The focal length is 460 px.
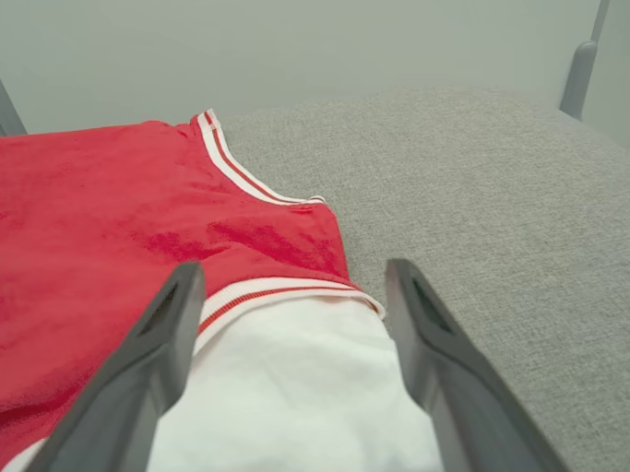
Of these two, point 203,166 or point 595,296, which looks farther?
point 203,166

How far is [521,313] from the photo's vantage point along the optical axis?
0.204 m

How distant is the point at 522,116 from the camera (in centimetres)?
37.0

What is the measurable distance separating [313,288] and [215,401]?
5.5 centimetres

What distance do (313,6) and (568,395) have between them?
25.69 inches

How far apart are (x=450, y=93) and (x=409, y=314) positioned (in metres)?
0.365

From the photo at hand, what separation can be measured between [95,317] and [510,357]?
170 mm

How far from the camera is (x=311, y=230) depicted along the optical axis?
221 millimetres

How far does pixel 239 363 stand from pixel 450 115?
0.289 m

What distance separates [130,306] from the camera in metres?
0.187

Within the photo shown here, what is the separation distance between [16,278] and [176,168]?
0.398 ft

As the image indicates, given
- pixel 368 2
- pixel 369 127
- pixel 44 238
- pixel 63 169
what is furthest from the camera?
pixel 368 2

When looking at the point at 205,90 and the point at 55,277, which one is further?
the point at 205,90

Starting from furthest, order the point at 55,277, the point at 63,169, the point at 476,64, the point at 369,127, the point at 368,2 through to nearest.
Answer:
1. the point at 476,64
2. the point at 368,2
3. the point at 369,127
4. the point at 63,169
5. the point at 55,277

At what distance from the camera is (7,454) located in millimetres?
146

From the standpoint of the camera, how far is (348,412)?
0.443 feet

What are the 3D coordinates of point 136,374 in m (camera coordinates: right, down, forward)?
(-0.030, 0.024, 0.075)

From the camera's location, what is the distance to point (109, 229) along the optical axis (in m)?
0.243

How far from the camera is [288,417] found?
0.138 meters

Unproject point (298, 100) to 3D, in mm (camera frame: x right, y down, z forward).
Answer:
(-28, -225, 756)

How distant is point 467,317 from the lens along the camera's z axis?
203mm

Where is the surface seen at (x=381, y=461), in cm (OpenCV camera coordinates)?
(1.8, 6.1, 12.4)
